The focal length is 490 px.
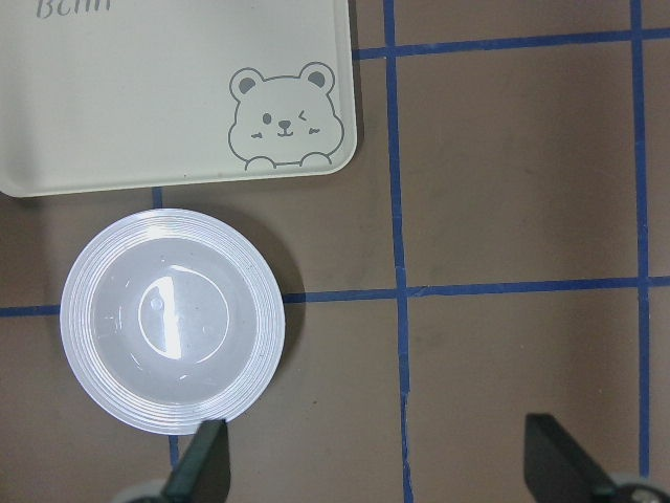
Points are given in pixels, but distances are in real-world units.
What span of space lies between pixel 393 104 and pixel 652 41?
0.257m

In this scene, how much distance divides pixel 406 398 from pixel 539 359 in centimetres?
14.0

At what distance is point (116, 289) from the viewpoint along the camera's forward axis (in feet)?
1.614

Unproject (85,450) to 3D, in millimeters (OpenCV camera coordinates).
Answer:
(-272, 214, 523)

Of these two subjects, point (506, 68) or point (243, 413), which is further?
point (243, 413)

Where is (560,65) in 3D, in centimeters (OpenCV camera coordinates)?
(21.8, -18.1, 47.4)

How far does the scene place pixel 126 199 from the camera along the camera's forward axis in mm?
506

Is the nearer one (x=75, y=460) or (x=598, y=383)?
(x=598, y=383)

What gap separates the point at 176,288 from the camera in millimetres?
501

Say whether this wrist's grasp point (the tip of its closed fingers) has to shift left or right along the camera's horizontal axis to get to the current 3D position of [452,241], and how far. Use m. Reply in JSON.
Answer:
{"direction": "right", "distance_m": 0.104}

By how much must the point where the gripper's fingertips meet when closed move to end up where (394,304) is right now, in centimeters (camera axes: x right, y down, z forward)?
(4.6, -0.4, 33.6)

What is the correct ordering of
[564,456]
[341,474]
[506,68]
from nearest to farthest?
[564,456] < [506,68] < [341,474]

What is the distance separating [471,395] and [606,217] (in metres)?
0.222

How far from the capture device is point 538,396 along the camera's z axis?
493mm

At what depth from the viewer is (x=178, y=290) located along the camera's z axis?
0.501 meters

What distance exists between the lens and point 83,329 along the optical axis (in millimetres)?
486

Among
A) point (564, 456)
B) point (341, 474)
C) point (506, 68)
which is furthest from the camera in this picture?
point (341, 474)

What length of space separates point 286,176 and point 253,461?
300 millimetres

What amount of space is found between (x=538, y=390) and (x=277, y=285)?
283 millimetres

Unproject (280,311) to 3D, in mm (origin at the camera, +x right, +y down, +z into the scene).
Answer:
(-55, 58, 469)

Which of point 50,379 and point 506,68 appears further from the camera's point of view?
point 50,379

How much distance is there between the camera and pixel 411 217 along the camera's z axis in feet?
1.608

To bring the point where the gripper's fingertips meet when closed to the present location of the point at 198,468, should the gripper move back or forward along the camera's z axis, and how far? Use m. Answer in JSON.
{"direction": "back", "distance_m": 0.042}

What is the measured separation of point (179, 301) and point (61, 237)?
144 millimetres

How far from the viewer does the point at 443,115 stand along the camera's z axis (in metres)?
0.483

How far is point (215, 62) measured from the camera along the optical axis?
489 millimetres

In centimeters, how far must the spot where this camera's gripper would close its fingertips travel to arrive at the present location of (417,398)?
36.0
